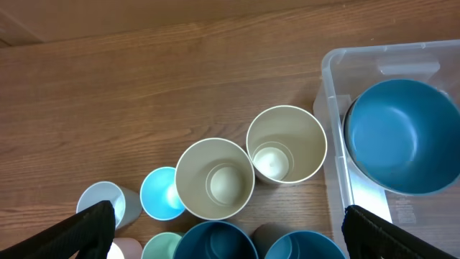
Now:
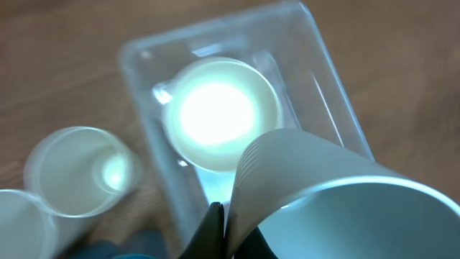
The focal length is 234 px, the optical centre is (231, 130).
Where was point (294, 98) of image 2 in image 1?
out of view
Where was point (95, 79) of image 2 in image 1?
[265, 79]
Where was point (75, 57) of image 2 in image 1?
[252, 58]
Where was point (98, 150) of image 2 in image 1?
[265, 136]
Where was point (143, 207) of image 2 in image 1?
[280, 203]
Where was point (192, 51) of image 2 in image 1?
[380, 68]
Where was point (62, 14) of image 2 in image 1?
[251, 23]
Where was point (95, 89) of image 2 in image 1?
[262, 87]
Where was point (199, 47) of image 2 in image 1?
[389, 65]
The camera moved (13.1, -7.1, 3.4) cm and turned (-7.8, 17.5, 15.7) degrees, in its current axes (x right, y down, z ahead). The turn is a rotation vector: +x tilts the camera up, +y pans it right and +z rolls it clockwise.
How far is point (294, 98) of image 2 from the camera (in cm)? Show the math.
Match in image 1: out of view, so can't triangulate
Depth by eye ~ 46.7 cm
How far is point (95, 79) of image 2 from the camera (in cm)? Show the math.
Match in image 1: (265, 79)
Lens distortion: small
Corrected for the turn = (265, 79) rotated by (7.8, -17.5, -15.7) degrees = (173, 46)
Disparity in x = 173 - 95 = 78 px
Pixels from centre = 173 - 231 = -58 px
Depth = (focal length * move right - pixels from centre * move ahead) / disparity = (234 * 13.1 - (-58) * 3.4) / 78 = (3065.4 - (-197.2)) / 78 = 3262.6 / 78 = 41.8 cm
